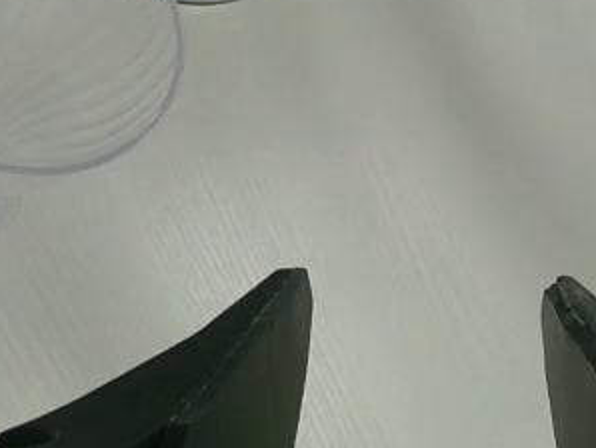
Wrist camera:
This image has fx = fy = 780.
In this picture, how far from the camera is the surface at [169, 243]? 36.2 cm
Which has the lower depth value, the surface at [463, 49] or the surface at [69, 421]? the surface at [69, 421]
The surface at [523, 37] vs the surface at [189, 217], which is nearer the lens? the surface at [189, 217]
Give me the depth of the surface at [383, 247]. 41.2 cm
I'm checking: the surface at [125, 55] further than 20 cm from the camera? yes
